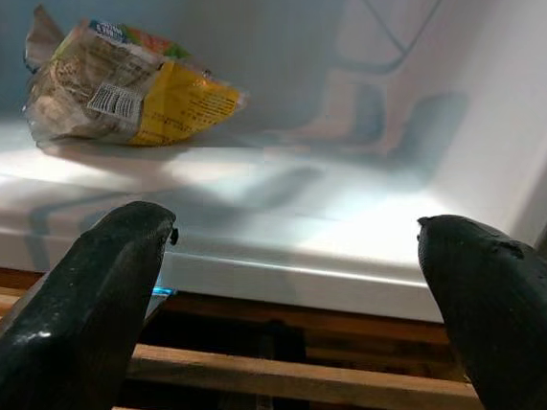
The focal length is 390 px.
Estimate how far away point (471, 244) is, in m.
0.08
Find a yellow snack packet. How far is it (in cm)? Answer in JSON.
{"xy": [121, 85], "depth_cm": 22.5}
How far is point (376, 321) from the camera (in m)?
0.19
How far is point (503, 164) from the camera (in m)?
0.17
